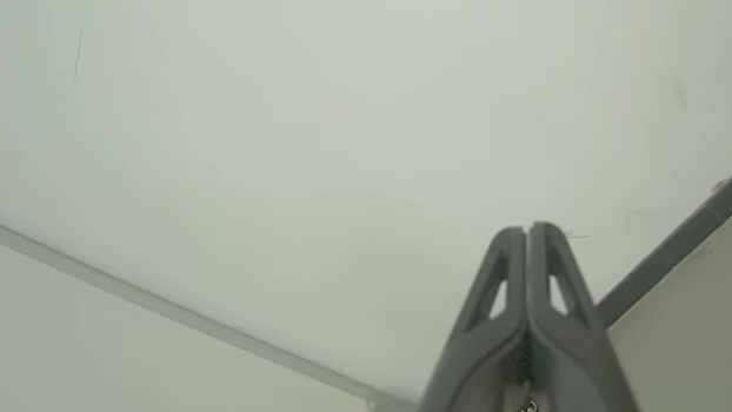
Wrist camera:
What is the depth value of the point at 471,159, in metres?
approx. 0.843 m

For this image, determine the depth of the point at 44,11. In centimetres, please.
approx. 85.3 cm

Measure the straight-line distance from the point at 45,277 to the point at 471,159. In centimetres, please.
approx. 74.0 cm

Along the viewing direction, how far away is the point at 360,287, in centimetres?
approx. 102.1 cm

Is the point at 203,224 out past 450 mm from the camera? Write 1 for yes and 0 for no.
1

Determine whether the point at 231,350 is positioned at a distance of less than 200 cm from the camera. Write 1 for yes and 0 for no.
1

